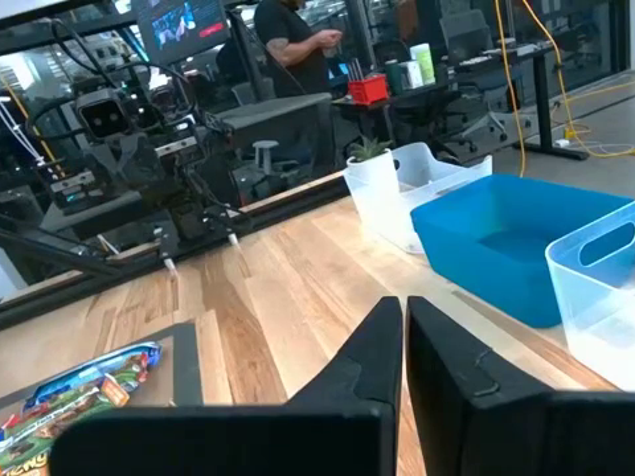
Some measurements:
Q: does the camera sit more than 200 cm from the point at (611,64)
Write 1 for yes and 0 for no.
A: 1
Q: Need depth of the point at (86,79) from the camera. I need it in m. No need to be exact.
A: approximately 0.54 m
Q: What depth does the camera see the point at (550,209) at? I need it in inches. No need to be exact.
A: approximately 16 in
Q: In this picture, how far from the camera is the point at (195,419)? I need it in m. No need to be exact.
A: approximately 0.04 m
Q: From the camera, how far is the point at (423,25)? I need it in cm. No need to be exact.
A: approximately 298 cm
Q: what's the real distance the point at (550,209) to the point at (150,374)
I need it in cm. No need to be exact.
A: approximately 42 cm
